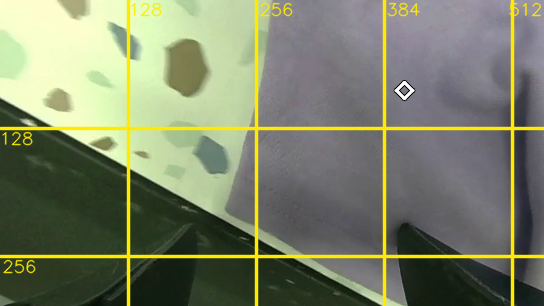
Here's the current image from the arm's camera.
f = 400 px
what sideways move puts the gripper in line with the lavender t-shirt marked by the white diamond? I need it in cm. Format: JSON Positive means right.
{"right_cm": 3.3}

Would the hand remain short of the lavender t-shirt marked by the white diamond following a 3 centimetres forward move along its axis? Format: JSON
{"estimate": false}

